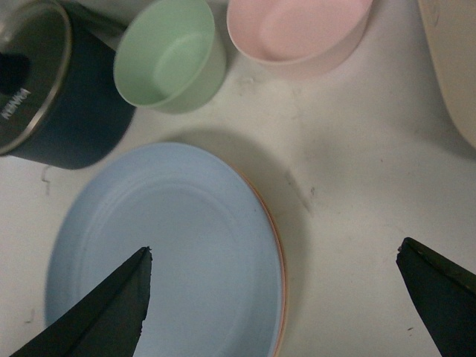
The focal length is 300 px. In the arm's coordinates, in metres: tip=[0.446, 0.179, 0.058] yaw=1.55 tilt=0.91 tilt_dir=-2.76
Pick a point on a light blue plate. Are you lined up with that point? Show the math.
Light blue plate: pixel (169, 197)
Spot straight below the gripper: (330, 261)
Offset right in the picture ~ -0.139 m
Offset up in the picture ~ 0.057 m
Picture right, in the arm's axes = (cos(yaw), sin(yaw)) = (cos(1.55), sin(1.55)) = (0.021, 1.000)
Picture up, in the arm's axes = (-sin(yaw), cos(yaw)) = (-1.000, 0.021)
Move = offset right * picture right + offset up * picture up = -0.139 * (0.021, 1.000) + 0.057 * (-1.000, 0.021) = (-0.060, -0.138) m
New position = tip + move = (0.446, 0.179) + (-0.060, -0.138) = (0.386, 0.041) m
Distance to move = sqrt((-0.060)**2 + (-0.138)**2) = 0.150 m
Lined up (within 0.02 m)? 0.150 >= 0.02, so no
